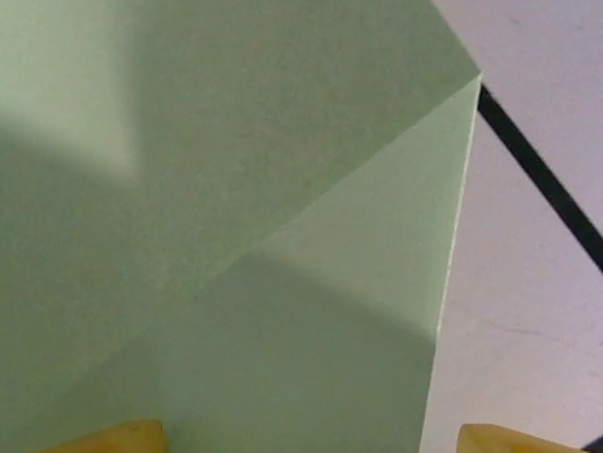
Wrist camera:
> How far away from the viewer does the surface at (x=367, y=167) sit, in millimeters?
109 millimetres
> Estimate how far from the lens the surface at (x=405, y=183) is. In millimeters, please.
110 millimetres
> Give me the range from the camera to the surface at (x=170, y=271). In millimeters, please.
108 millimetres
